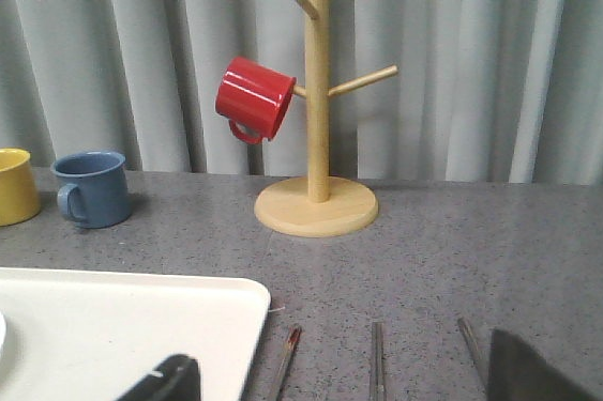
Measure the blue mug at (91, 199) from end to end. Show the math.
True size ≈ 9.0 cm
Opposite edges: (86, 151), (95, 227)
Size in pixels = √((95 - 86)² + (227 - 151)²) = 77 px
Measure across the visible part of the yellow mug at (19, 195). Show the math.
True size ≈ 8.4 cm
Opposite edges: (19, 149), (19, 221)
Size in pixels = 221 - 149 = 72 px
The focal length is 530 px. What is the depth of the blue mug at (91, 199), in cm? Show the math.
Distance = focal length · true size / size in pixels = 530 · 9.0 / 77 = 61.9 cm
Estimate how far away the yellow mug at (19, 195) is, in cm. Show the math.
Distance = focal length · true size / size in pixels = 530 · 8.4 / 72 = 61.8 cm
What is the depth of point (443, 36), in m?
0.626
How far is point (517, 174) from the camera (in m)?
0.705
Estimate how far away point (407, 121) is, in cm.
68.9
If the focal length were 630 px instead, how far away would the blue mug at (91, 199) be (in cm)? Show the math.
Distance = focal length · true size / size in pixels = 630 · 9.0 / 77 = 73.6 cm
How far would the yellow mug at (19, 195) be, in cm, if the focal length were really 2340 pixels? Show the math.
Distance = focal length · true size / size in pixels = 2340 · 8.4 / 72 = 273.0 cm
